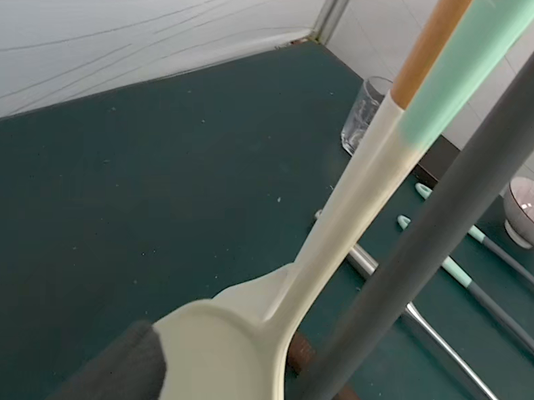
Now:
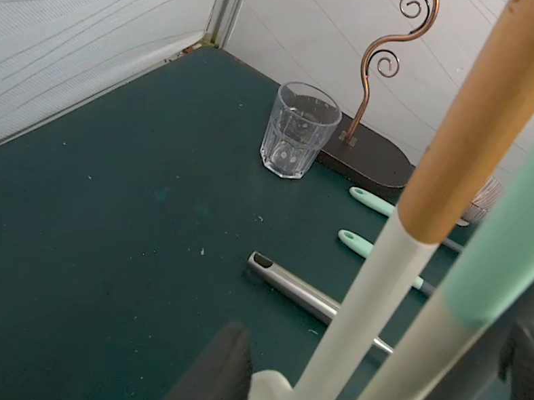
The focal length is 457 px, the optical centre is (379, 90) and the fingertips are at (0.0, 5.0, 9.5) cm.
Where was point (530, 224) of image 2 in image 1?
[459, 58]
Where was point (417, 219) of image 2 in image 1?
[400, 89]
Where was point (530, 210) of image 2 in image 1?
[465, 43]
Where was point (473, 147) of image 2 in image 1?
[442, 29]
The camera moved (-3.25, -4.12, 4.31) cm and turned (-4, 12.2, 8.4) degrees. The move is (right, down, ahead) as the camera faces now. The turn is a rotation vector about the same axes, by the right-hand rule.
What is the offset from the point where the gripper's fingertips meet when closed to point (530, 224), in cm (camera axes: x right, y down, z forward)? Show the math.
Same point in image 1: (459, 58)
Lens distortion: small
Without the rotation = (459, 58) rotated by (4, -12.2, -8.4) degrees = (354, 22)
Parallax in y = 22 - 224 = -202 px
Pixels from centre = 22 - 90 = -68 px
Depth = (focal length * move down - pixels from centre * move ahead) / parallax = (457 * (-4.12) - (-68) * 4.31) / (-202) = (-1882.84 - (-293.08)) / (-202) = -1589.76 / (-202) = 7.9 cm
Right of the camera = (x - centre x) * depth / focal length = (530 - 379) * 7.9 / 457 = 2.6 cm
Down from the camera = (y - centre y) * depth / focal length = (224 - 90) * 7.9 / 457 = 2.3 cm
Offset = (right, down, depth) - fingertips = (2.6, 2.3, 7.9) - (0.0, 5.0, 9.5) = (2.6, -2.7, -1.6) cm
If I closed now, would that point be between the fingertips? no
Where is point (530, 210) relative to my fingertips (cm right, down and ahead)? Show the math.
Same point in image 1: (465, 43)
Lens distortion: small
Without the rotation = (465, 43) rotated by (4, -12.2, -8.4) degrees = (357, 7)
Parallax in y = 7 - 210 = -203 px
Pixels from centre = 7 - 90 = -83 px
Depth = (focal length * move down - pixels from centre * move ahead) / parallax = (457 * (-4.12) - (-83) * 4.31) / (-203) = (-1882.84 - (-357.73)) / (-203) = -1525.11 / (-203) = 7.5 cm
Right of the camera: about 2.5 cm
Down from the camera: about 1.8 cm
Offset = (right, down, depth) - fingertips = (2.5, 1.8, 7.5) - (0.0, 5.0, 9.5) = (2.5, -3.2, -2.0) cm
If I closed now, would that point be between the fingertips? no
